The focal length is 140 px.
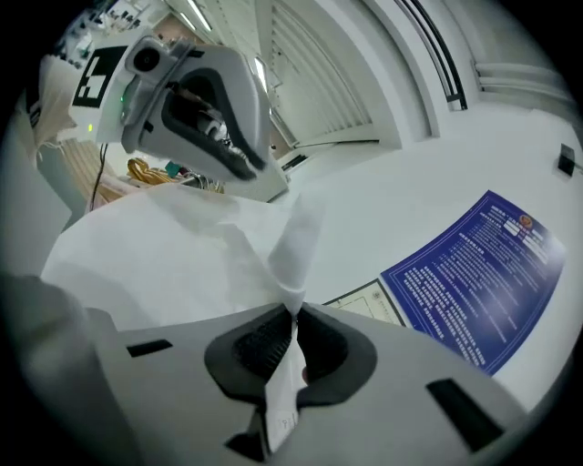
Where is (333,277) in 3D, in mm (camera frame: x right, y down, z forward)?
(102, 115, 355)

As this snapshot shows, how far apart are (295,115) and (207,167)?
13.213 ft

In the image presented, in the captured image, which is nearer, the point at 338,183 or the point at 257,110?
the point at 257,110

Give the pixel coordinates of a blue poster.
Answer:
[484, 272]

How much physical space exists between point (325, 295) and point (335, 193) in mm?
545

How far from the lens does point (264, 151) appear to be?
7.8 cm

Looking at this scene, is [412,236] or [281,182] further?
[281,182]

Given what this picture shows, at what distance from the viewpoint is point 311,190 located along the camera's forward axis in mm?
840

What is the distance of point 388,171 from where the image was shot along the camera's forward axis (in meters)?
0.561

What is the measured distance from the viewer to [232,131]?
0.066 m

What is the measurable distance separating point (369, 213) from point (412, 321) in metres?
0.359

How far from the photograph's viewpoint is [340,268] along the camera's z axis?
36.3cm

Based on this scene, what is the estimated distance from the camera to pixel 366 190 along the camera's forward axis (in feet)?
1.819

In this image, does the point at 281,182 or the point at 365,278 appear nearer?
the point at 365,278

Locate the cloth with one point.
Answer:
(297, 240)

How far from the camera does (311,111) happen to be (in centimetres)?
198.7

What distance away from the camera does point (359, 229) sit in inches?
16.72

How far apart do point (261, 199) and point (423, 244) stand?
1.236 meters

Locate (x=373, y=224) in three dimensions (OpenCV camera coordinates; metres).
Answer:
(0.247, -0.032, 0.403)
